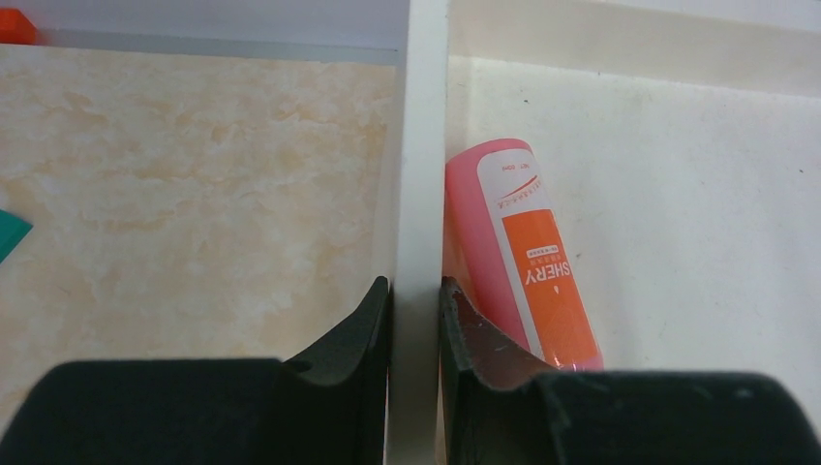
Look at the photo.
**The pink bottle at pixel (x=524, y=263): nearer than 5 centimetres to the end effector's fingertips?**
Yes

